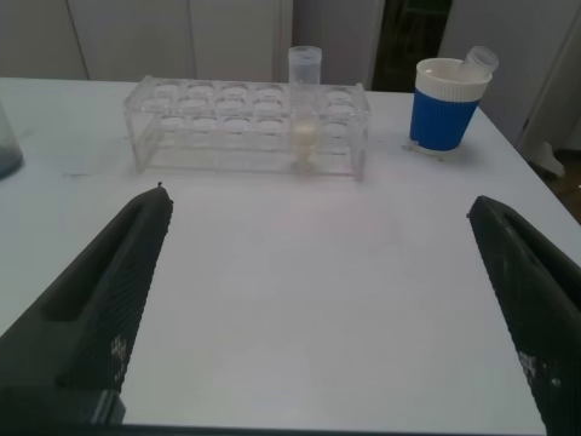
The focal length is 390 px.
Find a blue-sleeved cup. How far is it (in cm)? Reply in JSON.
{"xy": [450, 86], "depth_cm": 39.7}
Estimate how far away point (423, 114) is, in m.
0.436
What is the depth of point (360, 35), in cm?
114.2
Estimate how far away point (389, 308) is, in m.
0.288
